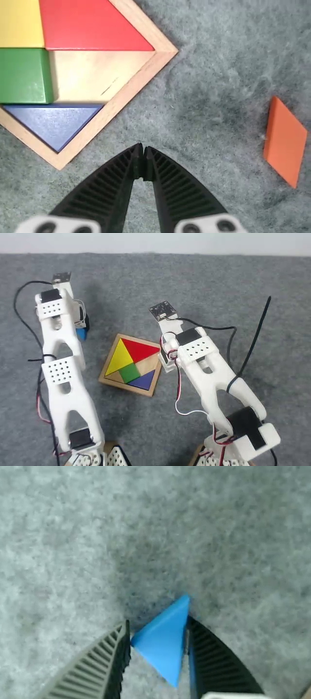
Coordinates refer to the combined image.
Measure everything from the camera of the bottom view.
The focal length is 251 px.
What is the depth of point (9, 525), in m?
0.107
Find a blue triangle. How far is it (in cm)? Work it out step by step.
Pixel: (164, 642)
Edges: (134, 634), (184, 641)
Apparent size = √((184 - 134)² + (641 - 634)²) = 50 px
True size ≈ 2.4 cm
Distance from the camera = focal length × true size / apparent size = 251 × 2.4 / 50 = 12.0 cm
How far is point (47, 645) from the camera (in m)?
0.127
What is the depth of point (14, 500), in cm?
10.4
